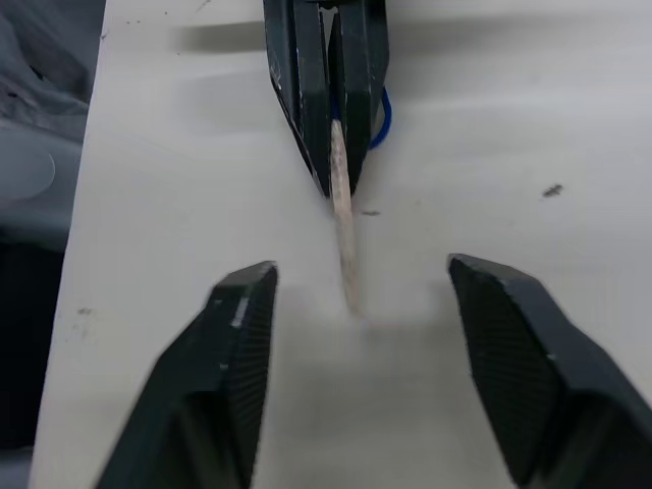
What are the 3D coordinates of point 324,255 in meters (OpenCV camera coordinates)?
(0.000, 0.004, 0.126)

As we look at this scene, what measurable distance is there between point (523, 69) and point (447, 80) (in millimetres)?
32

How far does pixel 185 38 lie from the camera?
0.534 feet

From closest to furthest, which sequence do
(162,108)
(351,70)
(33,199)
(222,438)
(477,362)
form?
(222,438)
(477,362)
(351,70)
(162,108)
(33,199)

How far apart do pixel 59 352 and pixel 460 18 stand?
0.189 meters

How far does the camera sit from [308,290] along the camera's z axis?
12.2 centimetres

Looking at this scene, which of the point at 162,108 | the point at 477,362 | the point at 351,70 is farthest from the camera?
the point at 162,108

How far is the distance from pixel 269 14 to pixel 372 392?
0.110 m

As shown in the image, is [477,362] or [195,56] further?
[195,56]

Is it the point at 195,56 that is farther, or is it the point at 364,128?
the point at 195,56

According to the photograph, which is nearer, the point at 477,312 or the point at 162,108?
the point at 477,312

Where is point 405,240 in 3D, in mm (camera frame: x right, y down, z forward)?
(26, 0, 128)

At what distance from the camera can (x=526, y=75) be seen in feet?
0.504

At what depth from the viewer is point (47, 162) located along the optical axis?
30.3 centimetres

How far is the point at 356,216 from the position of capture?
0.428ft

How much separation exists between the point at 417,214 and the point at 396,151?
0.95 inches

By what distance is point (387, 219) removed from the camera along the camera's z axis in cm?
13.0

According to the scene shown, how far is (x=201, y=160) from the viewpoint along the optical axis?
0.462 ft

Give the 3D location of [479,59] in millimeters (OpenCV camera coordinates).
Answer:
(60, -71, 155)

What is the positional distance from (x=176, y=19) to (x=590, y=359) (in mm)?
185

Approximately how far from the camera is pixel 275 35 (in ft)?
0.372

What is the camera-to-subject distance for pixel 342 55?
0.368 ft

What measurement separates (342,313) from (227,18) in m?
0.132
